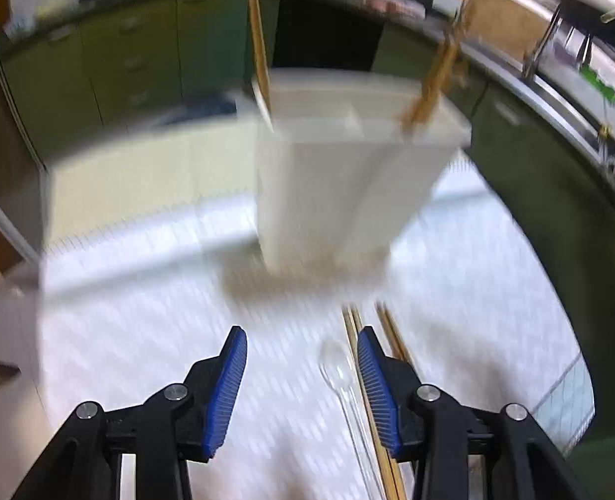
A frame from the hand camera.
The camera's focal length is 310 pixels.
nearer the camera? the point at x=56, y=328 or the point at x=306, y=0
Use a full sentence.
Between the point at x=56, y=328 and the point at x=306, y=0, the one that comes first in depth is the point at x=56, y=328.
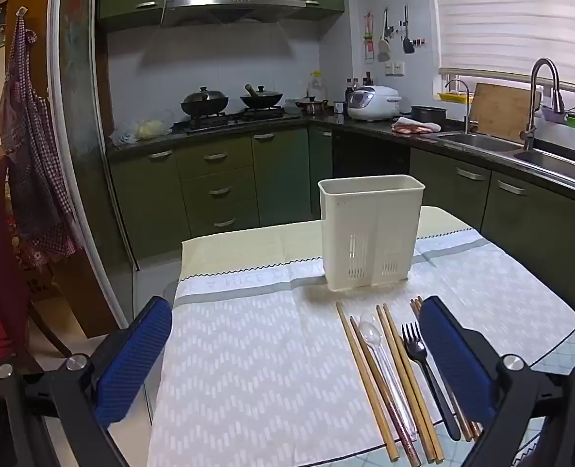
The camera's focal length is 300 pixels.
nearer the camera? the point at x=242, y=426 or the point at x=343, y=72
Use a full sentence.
Between the point at x=242, y=426 and the point at x=343, y=72, the one that comes first in depth is the point at x=242, y=426.
